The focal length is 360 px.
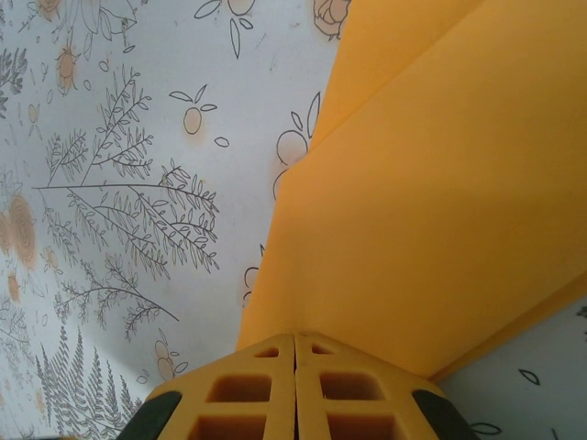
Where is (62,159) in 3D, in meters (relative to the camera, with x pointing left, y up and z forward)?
(0.111, 0.028, 0.172)

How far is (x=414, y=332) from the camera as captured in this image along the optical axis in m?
0.07

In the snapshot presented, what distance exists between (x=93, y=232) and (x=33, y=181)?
2.82 inches

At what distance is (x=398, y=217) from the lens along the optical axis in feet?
0.22

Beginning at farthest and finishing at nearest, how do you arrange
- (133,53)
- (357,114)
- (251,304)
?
(133,53) > (251,304) > (357,114)

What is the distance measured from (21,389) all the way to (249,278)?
11.03 inches

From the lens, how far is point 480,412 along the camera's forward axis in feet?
0.23

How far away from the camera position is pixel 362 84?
73 mm

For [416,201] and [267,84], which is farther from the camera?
[267,84]

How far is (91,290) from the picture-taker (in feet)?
0.56

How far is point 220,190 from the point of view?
4.18 inches

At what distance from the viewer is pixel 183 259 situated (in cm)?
12.2

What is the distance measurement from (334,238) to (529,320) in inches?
1.51

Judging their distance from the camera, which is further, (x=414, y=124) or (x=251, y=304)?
(x=251, y=304)

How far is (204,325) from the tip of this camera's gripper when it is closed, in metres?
0.04

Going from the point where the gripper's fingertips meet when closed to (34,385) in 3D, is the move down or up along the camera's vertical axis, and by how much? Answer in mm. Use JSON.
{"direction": "down", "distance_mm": 82}

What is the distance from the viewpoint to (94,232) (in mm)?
161

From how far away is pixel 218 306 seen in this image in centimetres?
11.4

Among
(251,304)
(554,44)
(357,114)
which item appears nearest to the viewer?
(554,44)

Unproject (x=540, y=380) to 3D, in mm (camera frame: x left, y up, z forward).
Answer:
(-43, -28, 62)

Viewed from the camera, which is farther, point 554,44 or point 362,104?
point 362,104

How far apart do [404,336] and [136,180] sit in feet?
0.35

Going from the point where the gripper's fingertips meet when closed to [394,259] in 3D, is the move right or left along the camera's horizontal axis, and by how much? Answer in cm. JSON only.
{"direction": "right", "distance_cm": 1.9}

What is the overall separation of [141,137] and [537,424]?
0.13 m

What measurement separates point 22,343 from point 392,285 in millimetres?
290

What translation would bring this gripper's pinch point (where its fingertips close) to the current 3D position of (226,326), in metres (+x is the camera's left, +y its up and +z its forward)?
(0.022, 0.000, 0.019)

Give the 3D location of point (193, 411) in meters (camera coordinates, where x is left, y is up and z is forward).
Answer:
(0.017, -0.031, 0.059)
